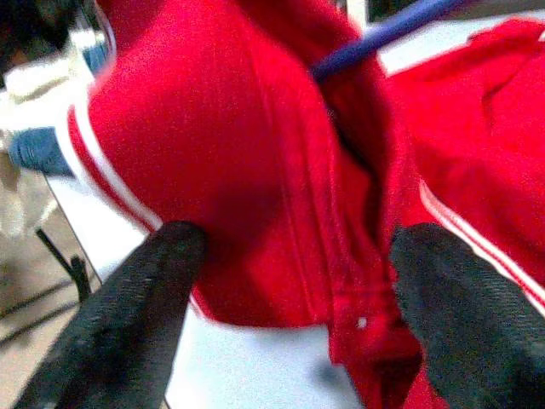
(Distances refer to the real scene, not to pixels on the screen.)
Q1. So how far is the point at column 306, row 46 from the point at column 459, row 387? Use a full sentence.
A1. Between the point at column 306, row 46 and the point at column 459, row 387, the distance is 87 mm.

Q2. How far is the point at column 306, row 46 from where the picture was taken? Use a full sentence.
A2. The distance between the lens and the point at column 306, row 46 is 94 mm.

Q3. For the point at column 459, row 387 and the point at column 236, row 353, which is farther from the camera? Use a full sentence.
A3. Between the point at column 459, row 387 and the point at column 236, row 353, the one lying at greater depth is the point at column 236, row 353.

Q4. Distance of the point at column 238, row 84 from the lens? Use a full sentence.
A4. The scene depth at the point at column 238, row 84 is 86 mm.

